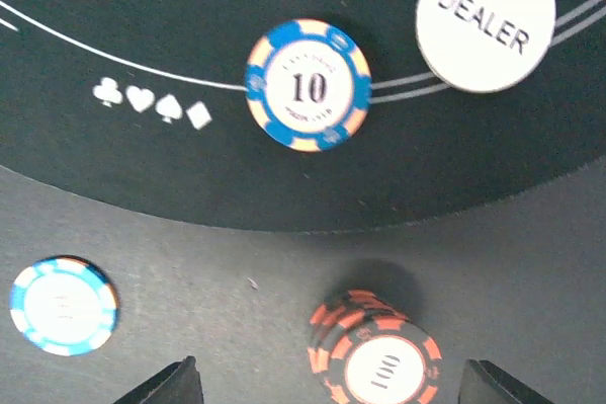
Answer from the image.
To back off from the blue-white chip at (64, 306), should the gripper slide right or left? Return JSON.
Answer:
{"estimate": "right"}
If the white chip at (482, 46) is your reference, is the blue-white chip at (64, 306) up or down in this image? Return JSON.
Answer:
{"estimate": "down"}
Taking the blue-white chip at (64, 306) as the reference point, is the white chip at (482, 46) to the right or to the left in the picture? Return JSON.
Answer:
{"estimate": "right"}
